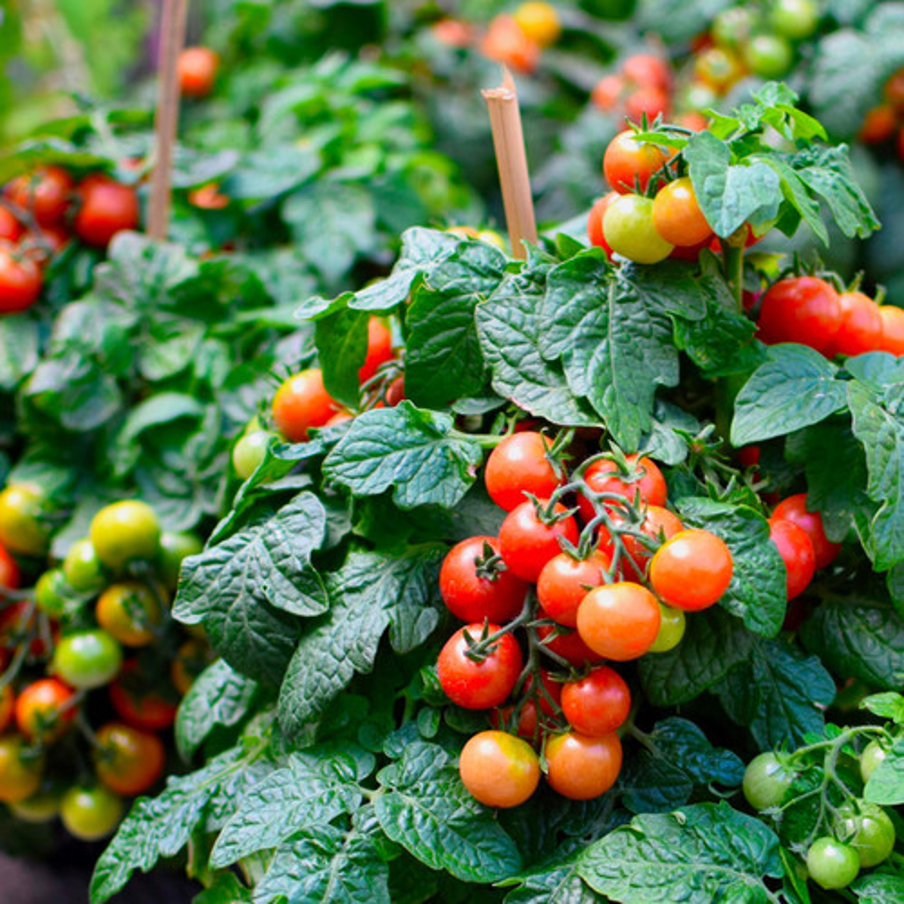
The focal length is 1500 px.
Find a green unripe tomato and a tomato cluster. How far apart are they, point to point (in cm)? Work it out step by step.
Green unripe tomato: at (635, 230), depth: about 48.6 cm
Tomato cluster: at (565, 615), depth: about 45.3 cm
Difference across the image: about 12.3 cm
Depth difference = 48.6 - 45.3 = 3.3 cm
Straight-line distance = sqrt(difference across the image^2 + depth difference^2) = sqrt(12.3^2 + 3.3^2) = 12.7 cm
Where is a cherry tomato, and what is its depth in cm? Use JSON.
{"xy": [624, 483], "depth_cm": 46.6}
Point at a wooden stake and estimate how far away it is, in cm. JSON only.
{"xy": [512, 163], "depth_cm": 54.2}
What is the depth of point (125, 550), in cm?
62.3
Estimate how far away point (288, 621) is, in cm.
51.2
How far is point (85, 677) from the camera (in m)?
0.634
